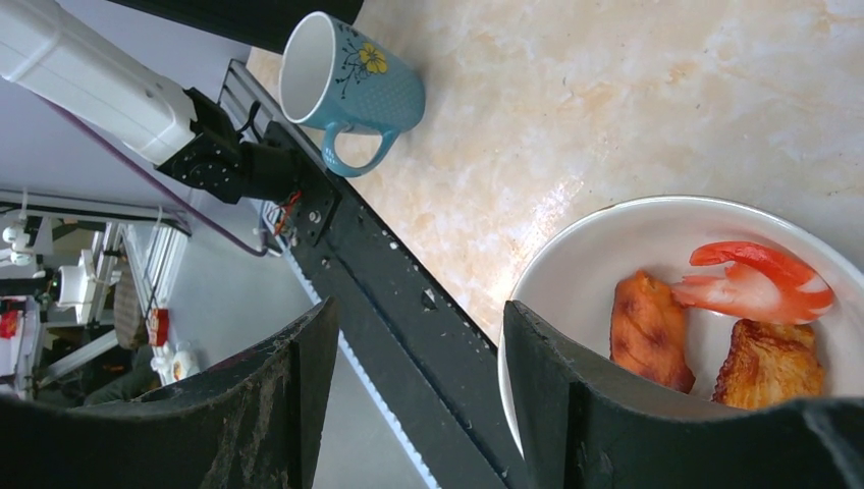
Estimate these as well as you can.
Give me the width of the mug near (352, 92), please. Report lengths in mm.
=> The physical width of the mug near (352, 92) comes out to 115 mm.
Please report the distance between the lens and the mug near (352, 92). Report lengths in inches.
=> The estimated depth of the mug near (352, 92) from the camera is 12.6 in.
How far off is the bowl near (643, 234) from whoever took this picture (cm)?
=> From the lens, the bowl near (643, 234) is about 20.9 cm away.
